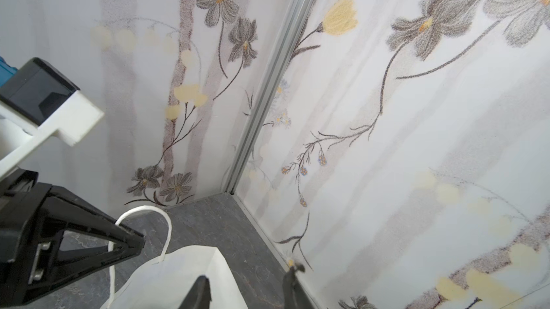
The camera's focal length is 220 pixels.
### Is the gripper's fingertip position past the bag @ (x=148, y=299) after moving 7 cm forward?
no

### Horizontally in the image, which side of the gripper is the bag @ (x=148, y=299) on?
left

